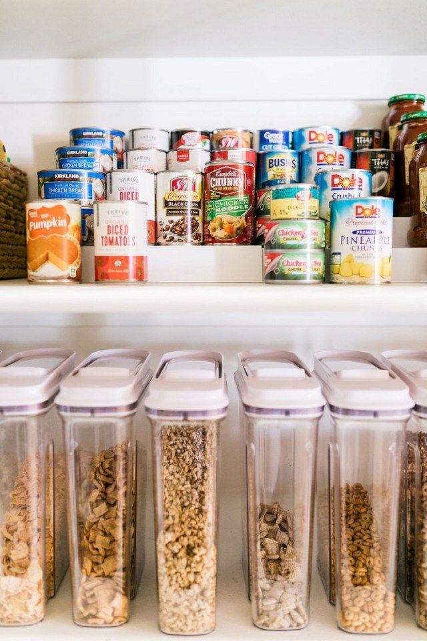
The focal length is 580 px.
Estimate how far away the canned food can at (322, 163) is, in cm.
100.1
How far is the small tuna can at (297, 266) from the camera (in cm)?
84.0
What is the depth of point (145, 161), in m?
1.009
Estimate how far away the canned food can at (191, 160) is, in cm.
100.0
